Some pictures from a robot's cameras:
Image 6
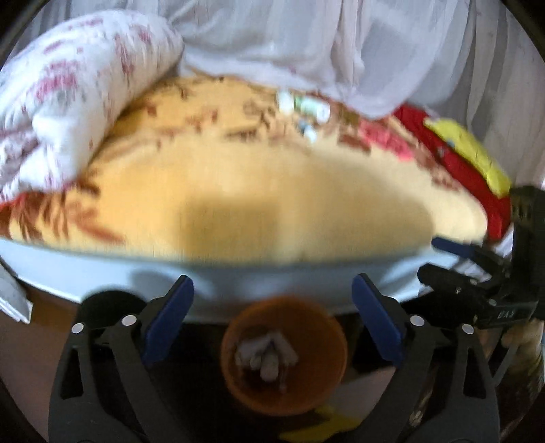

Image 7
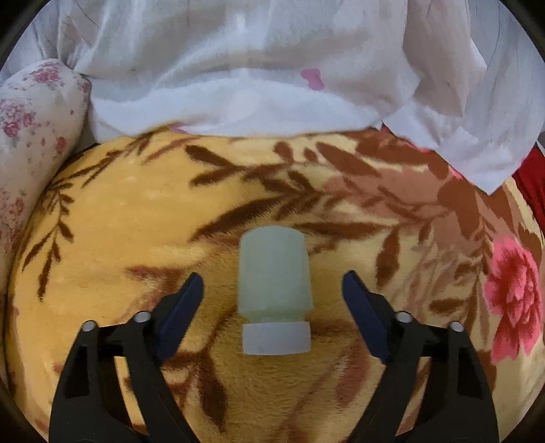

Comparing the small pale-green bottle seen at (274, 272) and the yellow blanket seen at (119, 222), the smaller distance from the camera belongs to the small pale-green bottle.
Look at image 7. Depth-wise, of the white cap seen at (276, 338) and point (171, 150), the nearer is the white cap seen at (276, 338).
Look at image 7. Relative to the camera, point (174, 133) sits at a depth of 0.244 m.
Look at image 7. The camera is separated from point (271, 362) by 0.102 m.
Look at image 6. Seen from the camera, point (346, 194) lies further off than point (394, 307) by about 0.167 m.
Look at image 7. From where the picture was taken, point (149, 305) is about 0.120 m away.
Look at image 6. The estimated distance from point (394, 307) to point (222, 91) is 0.600 m.
